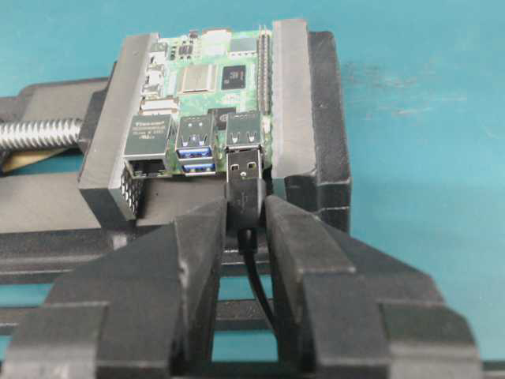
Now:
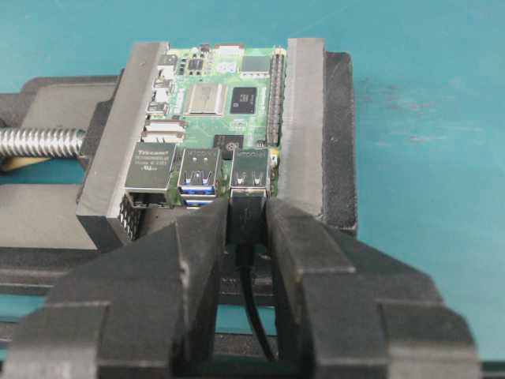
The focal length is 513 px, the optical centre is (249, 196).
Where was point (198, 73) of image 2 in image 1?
[188, 57]
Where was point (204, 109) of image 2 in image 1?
[197, 87]
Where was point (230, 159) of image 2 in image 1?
[224, 128]
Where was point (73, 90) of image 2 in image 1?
[68, 88]
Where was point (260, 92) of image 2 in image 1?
[249, 69]
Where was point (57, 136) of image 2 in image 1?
[55, 126]
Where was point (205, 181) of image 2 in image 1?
[201, 143]
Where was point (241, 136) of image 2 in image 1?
[234, 108]
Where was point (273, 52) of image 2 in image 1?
[259, 33]
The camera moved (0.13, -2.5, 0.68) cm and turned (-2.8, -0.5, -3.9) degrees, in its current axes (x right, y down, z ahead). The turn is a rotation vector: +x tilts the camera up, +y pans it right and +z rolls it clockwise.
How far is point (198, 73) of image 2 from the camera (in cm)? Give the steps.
Same point in image 1: (188, 57)
Lens distortion: small
Corrected for the turn = (188, 57) rotated by (2.8, 0.5, 3.9) degrees = (202, 26)
Disparity in y = 26 - 73 = -47 px
Pixels from centre = 26 - 196 = -170 px
Depth = (focal length * move down - pixels from centre * move ahead) / disparity = (513 * (-2.5) - (-170) * 0.68) / (-47) = (-1282.5 - (-115.6)) / (-47) = -1166.9 / (-47) = 24.8 cm
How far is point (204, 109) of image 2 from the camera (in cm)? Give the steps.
Same point in image 1: (197, 87)
Lens distortion: small
Corrected for the turn = (197, 87) rotated by (2.8, 0.5, 3.9) degrees = (209, 57)
Disparity in y = 57 - 109 = -52 px
Pixels from centre = 57 - 196 = -139 px
Depth = (focal length * move down - pixels from centre * move ahead) / disparity = (513 * (-2.5) - (-139) * 0.68) / (-52) = (-1282.5 - (-94.52)) / (-52) = -1187.98 / (-52) = 22.8 cm
